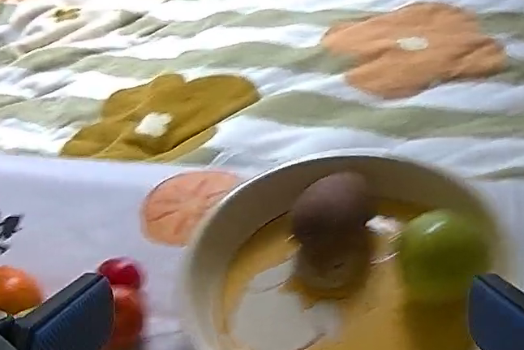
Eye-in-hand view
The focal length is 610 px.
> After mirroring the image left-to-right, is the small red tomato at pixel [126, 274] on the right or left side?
right
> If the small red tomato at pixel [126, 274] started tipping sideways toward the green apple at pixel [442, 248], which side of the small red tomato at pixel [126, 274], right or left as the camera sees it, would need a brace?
right
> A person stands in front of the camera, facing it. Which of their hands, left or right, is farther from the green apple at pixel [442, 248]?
right
